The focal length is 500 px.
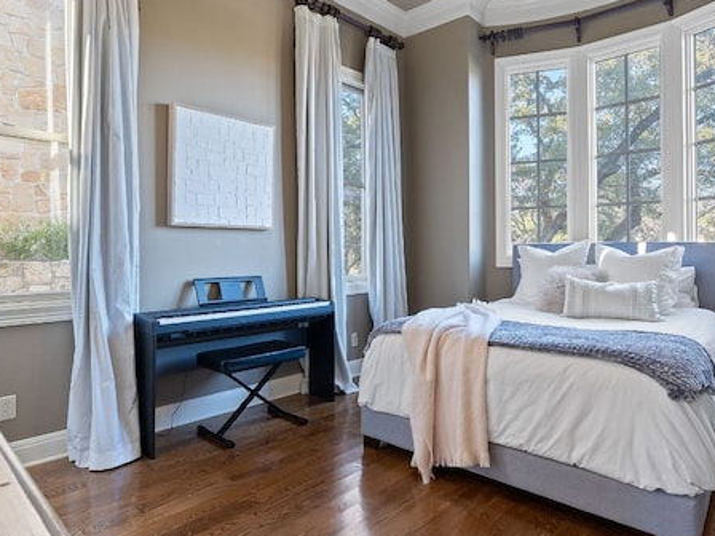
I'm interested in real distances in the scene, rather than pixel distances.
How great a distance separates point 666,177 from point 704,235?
499 mm

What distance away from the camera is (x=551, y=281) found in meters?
3.32

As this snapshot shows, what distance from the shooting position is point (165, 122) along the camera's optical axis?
3.01m

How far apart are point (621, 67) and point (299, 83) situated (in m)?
2.57

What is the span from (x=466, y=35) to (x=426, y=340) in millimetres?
3043

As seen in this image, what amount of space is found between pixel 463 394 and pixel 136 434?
1.71 meters

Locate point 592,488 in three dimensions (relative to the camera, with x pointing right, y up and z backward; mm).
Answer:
(892, -834, -1848)

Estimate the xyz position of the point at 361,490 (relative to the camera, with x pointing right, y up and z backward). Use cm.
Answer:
(2, -100, -223)

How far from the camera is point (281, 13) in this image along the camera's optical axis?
3603mm

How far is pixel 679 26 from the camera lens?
3.53 m

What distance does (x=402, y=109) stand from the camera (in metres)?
4.66

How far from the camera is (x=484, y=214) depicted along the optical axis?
4.41 m

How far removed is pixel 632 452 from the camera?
1713 mm

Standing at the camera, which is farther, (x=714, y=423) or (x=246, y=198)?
(x=246, y=198)

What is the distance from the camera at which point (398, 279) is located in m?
4.31

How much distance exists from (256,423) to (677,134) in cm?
359

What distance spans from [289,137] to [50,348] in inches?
80.0

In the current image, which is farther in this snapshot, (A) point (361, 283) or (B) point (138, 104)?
(A) point (361, 283)

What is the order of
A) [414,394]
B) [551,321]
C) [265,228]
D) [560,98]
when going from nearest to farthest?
[414,394] → [551,321] → [265,228] → [560,98]

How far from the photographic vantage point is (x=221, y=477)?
2.40 metres

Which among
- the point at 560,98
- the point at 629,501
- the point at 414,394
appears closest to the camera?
the point at 629,501

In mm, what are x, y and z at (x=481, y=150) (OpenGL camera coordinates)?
(1108, 1047, -4365)
